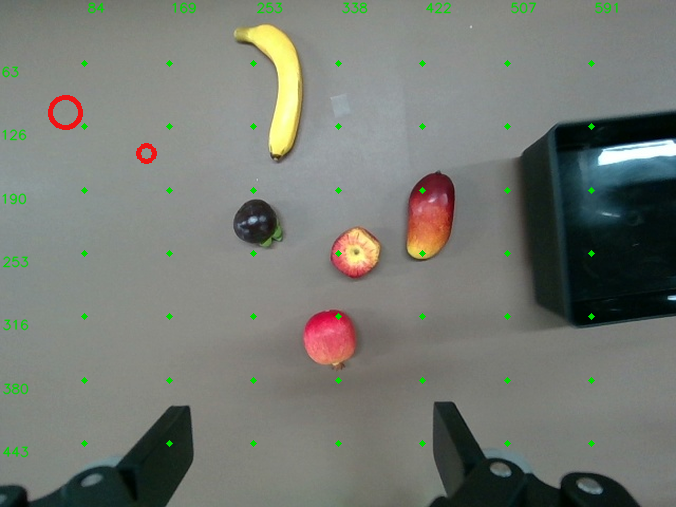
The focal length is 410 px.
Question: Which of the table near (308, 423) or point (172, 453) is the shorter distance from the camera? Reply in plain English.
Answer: Point (172, 453) is nearer.

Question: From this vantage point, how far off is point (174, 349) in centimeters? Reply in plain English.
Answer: Around 64.0 cm.

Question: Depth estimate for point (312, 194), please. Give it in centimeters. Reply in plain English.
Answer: Roughly 60.9 cm from the viewpoint.

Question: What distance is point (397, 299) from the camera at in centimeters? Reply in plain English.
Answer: Estimated at 62.2 cm.

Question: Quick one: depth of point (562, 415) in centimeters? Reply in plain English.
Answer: It's roughly 63.4 cm from the lens.

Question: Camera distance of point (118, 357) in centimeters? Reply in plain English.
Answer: 64.4 cm from the camera.

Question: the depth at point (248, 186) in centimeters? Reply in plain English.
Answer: Point (248, 186) sits about 61.0 cm away.

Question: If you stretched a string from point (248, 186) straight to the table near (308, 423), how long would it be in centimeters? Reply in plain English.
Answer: My estimate is 38.0 cm.

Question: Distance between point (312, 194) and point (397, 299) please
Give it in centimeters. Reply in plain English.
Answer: Close to 20.3 cm.

